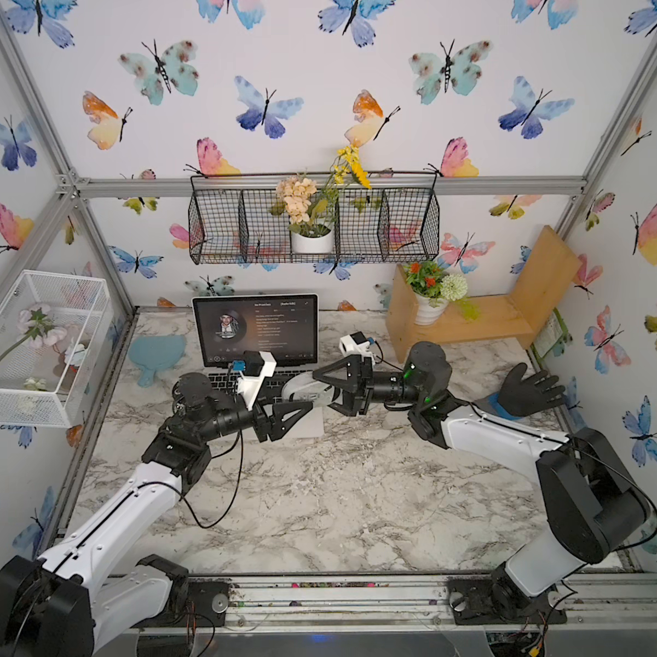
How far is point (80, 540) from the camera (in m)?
0.452
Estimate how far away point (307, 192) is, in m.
0.838
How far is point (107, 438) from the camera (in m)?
0.970
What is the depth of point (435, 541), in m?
0.827
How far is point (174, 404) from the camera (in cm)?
57.6
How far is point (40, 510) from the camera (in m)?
0.880
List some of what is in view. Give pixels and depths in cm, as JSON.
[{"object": "pink artificial flower with stem", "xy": [35, 327], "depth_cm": 72.4}, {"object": "green artificial plant with flowers", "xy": [429, 278], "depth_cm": 97.6}, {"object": "wooden desktop shelf", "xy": [460, 322], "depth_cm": 109.4}, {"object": "white ribbed flower pot", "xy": [425, 315], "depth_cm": 105.5}, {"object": "white pot with beige flowers", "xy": [309, 209], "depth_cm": 84.9}]
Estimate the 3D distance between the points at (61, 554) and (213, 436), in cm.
25.4
